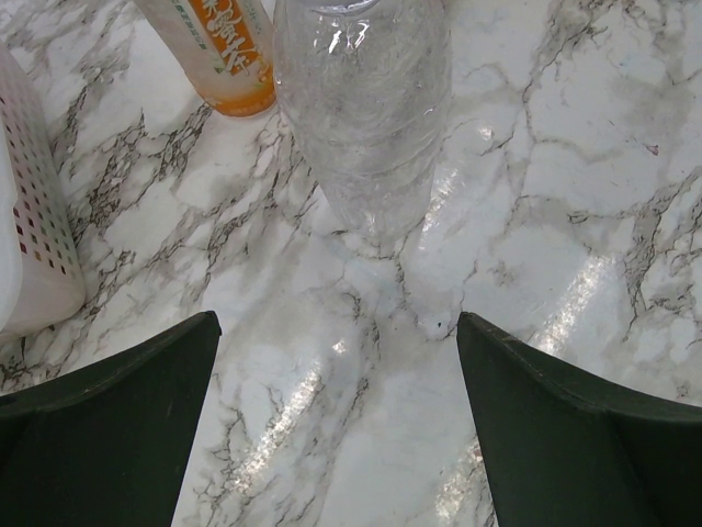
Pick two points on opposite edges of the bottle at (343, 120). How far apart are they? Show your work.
Actual span ≈ 5.5 cm
Endpoints: (289, 120), (444, 120)
Span in pixels = 444 - 289 = 155 px
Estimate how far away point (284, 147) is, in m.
0.301
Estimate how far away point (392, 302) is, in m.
0.274
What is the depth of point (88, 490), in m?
0.077
